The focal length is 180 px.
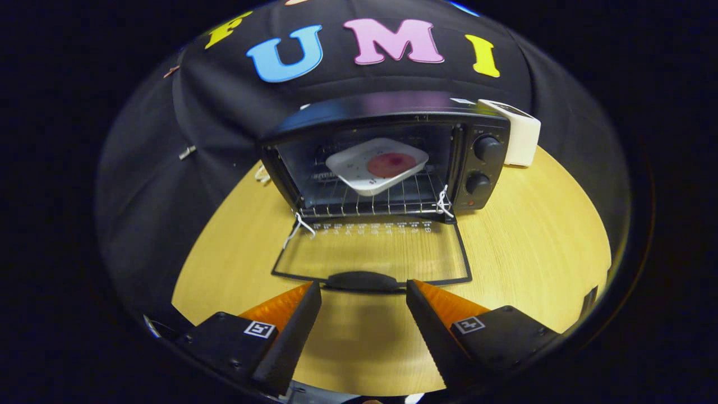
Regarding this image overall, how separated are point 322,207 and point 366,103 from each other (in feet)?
0.642

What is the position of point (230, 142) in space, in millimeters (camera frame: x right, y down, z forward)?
(-617, -358, 632)

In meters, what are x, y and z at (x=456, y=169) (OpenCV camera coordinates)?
(0.117, -0.058, 0.207)

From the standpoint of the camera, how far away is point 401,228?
28.1 centimetres

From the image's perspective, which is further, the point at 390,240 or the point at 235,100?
the point at 235,100

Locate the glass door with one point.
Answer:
[373,251]

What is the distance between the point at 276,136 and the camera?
0.630 feet

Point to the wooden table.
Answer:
(532, 236)

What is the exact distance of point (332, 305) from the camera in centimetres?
20.6

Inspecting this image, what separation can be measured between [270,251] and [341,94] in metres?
0.659

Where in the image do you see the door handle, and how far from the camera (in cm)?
(364, 278), 22.6 cm

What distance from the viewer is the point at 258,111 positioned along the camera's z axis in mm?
579

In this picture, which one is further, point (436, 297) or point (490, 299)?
point (490, 299)

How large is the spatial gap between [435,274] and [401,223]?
0.110 meters

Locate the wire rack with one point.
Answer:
(370, 198)

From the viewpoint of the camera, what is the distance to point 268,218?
37.2cm

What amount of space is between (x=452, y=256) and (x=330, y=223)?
208 millimetres

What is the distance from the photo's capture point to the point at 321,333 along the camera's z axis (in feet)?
0.576

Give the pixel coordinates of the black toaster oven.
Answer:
(386, 156)

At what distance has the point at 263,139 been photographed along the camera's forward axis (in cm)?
19.6

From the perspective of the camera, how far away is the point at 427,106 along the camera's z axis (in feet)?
0.576

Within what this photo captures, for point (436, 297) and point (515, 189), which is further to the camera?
point (515, 189)
